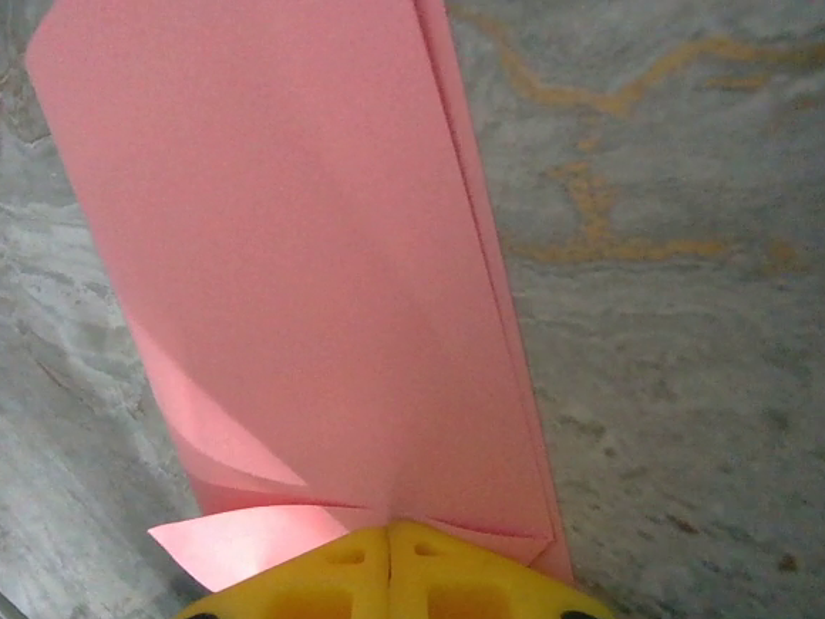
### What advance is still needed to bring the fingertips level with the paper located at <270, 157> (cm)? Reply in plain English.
Looking down the gripper's axis, the fingertips are behind the paper located at <270, 157> by 1.9 centimeters.

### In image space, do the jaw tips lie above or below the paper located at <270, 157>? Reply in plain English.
In the image, the jaw tips are below the paper located at <270, 157>.

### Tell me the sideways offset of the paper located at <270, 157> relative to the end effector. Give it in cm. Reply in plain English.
Seen from the wrist camera, the paper located at <270, 157> is offset from the fingertips by 1.8 centimeters to the left.

